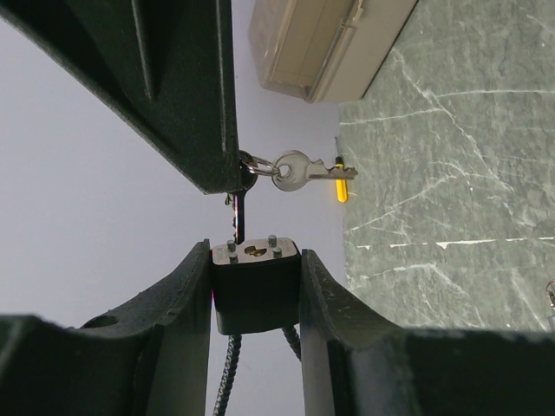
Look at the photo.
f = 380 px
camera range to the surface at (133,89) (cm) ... 10.7
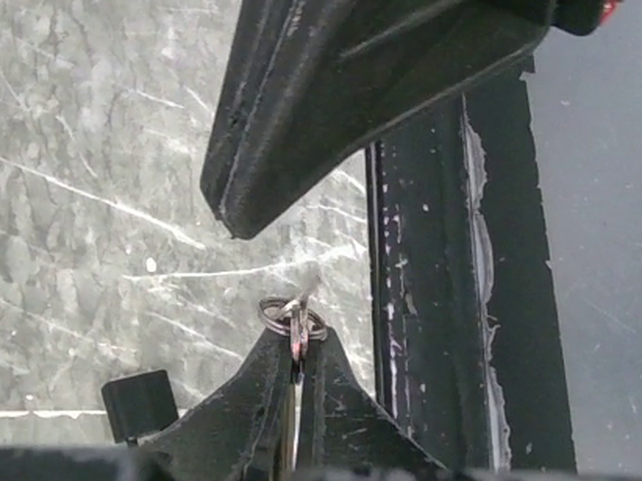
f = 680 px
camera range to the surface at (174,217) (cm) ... 40.9
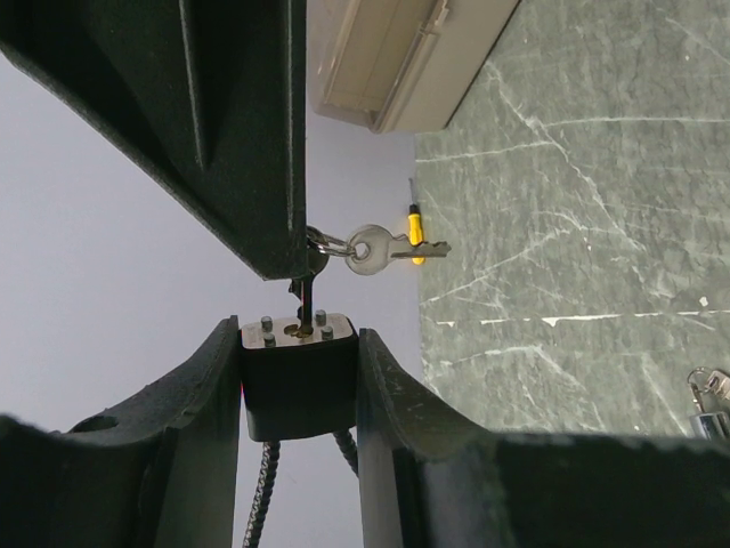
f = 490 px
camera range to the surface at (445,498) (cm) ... 3.9
